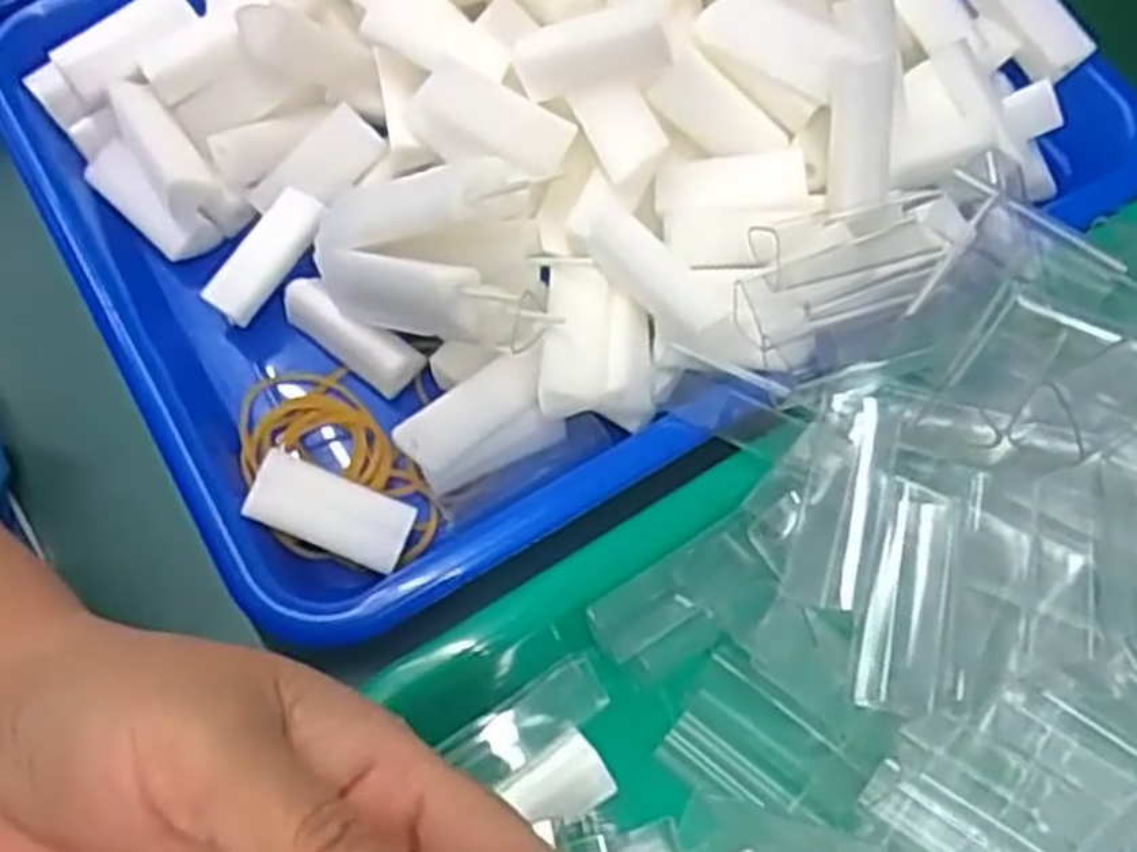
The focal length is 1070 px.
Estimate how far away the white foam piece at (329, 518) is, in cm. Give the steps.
Edge pixels: (255, 479), (405, 545)
Physical span: about 4.6 cm
Apparent span = sqrt((405 - 255)^2 + (545 - 479)^2) = 164 px
Depth = focal length * physical span / apparent span = 1070 * 4.6 / 164 = 30.0 cm
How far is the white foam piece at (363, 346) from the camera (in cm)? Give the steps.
Edge pixels: (286, 286), (411, 382)
Physical span: about 4.9 cm
Apparent span = sqrt((411 - 286)^2 + (382 - 286)^2) = 158 px
Depth = focal length * physical span / apparent span = 1070 * 4.9 / 158 = 33.2 cm
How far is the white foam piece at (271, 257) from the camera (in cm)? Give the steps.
Edge pixels: (315, 198), (221, 314)
Physical span: about 4.7 cm
Apparent span = sqrt((315 - 221)^2 + (314 - 198)^2) = 149 px
Depth = focal length * physical span / apparent span = 1070 * 4.7 / 149 = 33.8 cm
